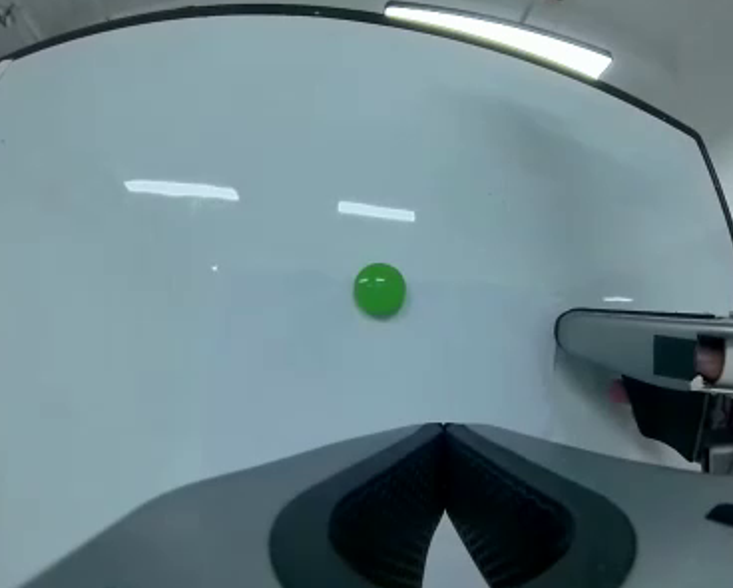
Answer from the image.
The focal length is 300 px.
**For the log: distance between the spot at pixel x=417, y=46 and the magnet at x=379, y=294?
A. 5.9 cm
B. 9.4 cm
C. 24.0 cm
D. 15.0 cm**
C.

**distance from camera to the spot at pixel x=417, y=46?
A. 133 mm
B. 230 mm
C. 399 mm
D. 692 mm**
B.

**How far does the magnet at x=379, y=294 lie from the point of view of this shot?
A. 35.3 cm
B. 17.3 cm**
B.

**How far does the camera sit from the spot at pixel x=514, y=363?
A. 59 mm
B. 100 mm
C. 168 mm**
C.

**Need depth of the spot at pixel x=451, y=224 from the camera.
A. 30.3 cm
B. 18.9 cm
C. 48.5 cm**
B.

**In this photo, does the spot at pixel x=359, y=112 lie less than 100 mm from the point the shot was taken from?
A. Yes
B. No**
B.

